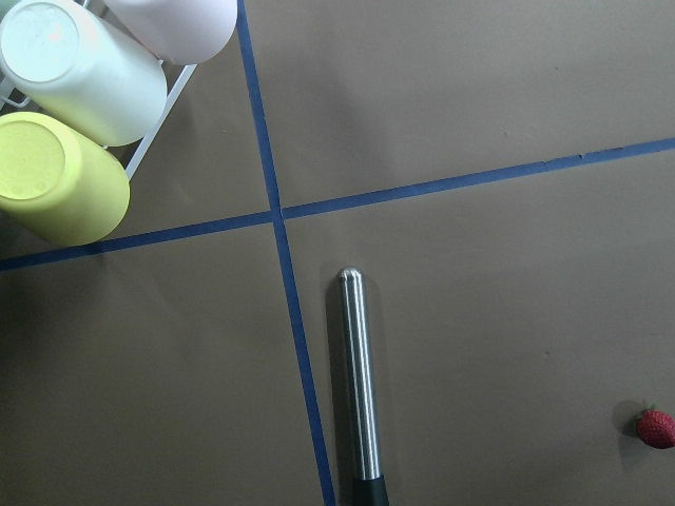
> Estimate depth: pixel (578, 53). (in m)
0.418 m.
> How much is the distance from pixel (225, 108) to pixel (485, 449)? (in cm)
36.7 cm.
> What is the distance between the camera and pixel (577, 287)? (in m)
0.419 m.
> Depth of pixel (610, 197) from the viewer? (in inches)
16.5 in.
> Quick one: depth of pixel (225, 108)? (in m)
0.418 m.
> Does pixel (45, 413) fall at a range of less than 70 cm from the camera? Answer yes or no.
Yes.
